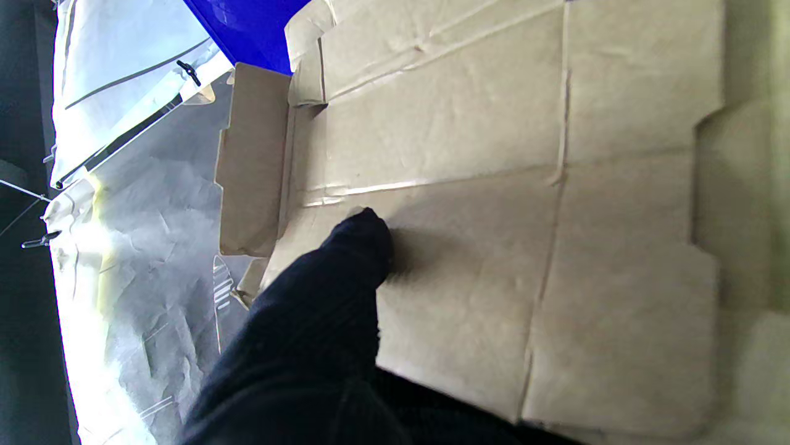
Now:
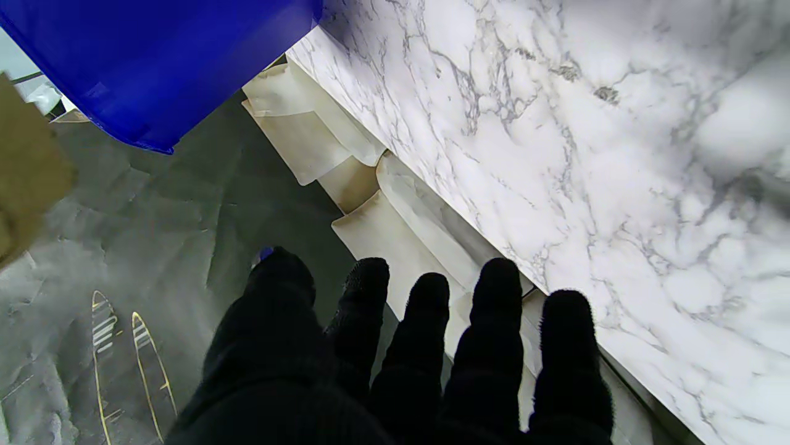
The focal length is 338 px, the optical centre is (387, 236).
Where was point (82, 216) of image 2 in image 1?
[205, 189]
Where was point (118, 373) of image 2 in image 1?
[235, 329]
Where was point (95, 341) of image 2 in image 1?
[216, 299]
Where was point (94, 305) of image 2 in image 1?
[214, 268]
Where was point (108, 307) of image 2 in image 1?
[226, 270]
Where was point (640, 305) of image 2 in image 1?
out of view
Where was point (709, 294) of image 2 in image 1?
out of view
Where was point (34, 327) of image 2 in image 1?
[168, 282]
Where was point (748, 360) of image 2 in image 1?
out of view
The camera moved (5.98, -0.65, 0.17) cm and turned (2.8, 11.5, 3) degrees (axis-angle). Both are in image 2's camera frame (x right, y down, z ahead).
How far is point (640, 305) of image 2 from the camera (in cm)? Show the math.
Same point in image 1: out of view, so can't triangulate
Estimated depth ~ 27.1 cm
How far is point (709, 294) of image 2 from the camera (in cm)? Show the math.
Same point in image 1: out of view, so can't triangulate
Estimated depth ~ 20.6 cm
